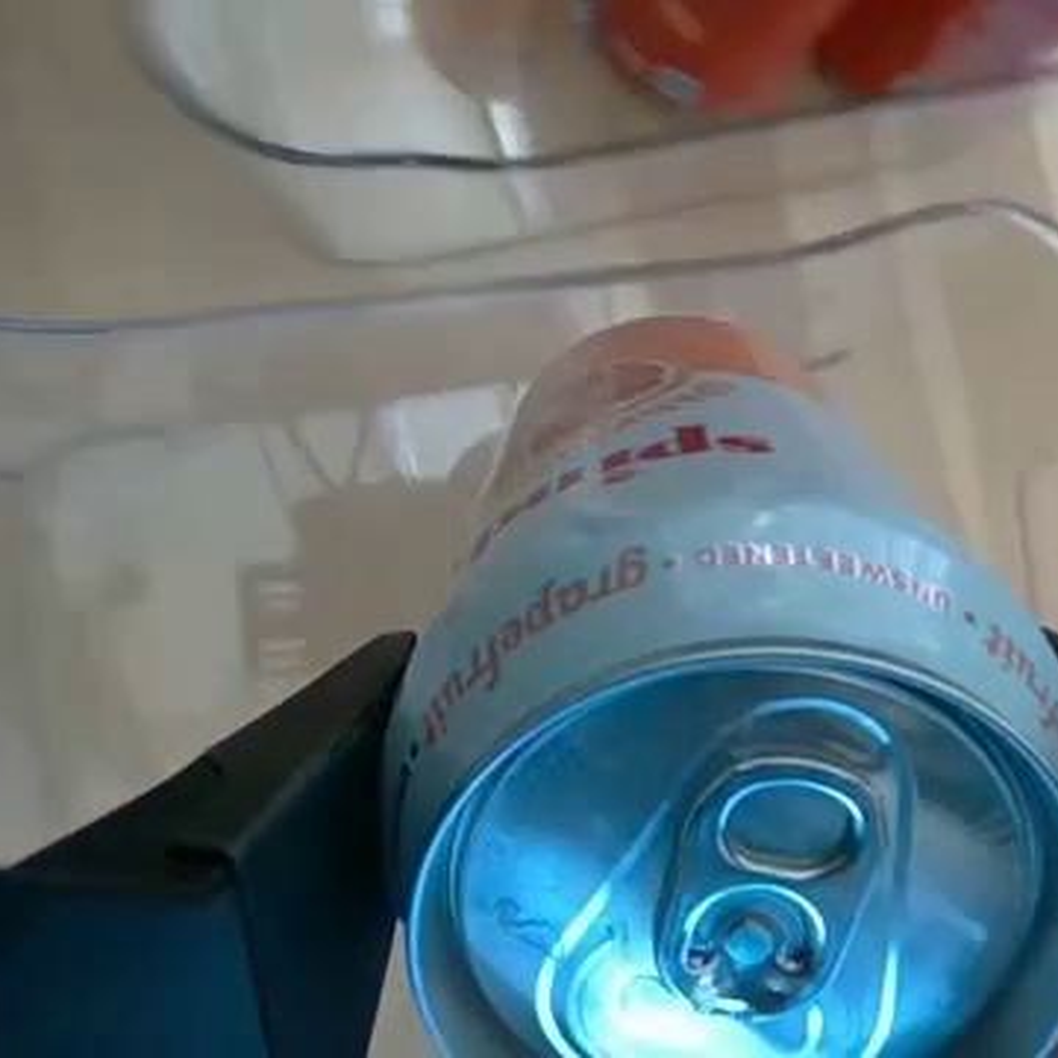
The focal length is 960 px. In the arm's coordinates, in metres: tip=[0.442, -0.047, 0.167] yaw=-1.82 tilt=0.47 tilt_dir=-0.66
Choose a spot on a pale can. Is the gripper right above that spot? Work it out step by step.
Pale can: pixel (742, 853)
Where the gripper would land: (726, 692)
Offset right in the image ~ -0.007 m
Offset up in the image ~ -0.010 m
Image right, in the arm's axes = (cos(yaw), sin(yaw)) = (cos(-1.82), sin(-1.82)) = (-0.247, -0.969)
Image up, in the arm's axes = (-sin(yaw), cos(yaw)) = (0.969, -0.247)
Move = offset right * image right + offset up * image up = -0.007 * (-0.247, -0.969) + (-0.010) * (0.969, -0.247) = (-0.008, 0.009) m
Target = tip + move = (0.442, -0.047) + (-0.008, 0.009) = (0.434, -0.038) m
Length of the move = sqrt((-0.008)**2 + 0.009**2) = 0.012 m
Lined up (within 0.02 m)? 0.012 < 0.02, so yes
